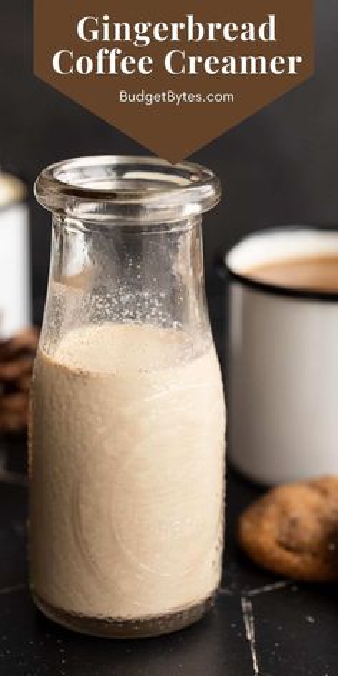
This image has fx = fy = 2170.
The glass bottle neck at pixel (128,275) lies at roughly 643 mm from the camera.
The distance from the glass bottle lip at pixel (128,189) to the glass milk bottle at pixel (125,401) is 66 mm.
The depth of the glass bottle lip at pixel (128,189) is 654 mm.
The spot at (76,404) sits 639 mm from the camera.
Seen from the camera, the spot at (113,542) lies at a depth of 650 mm.
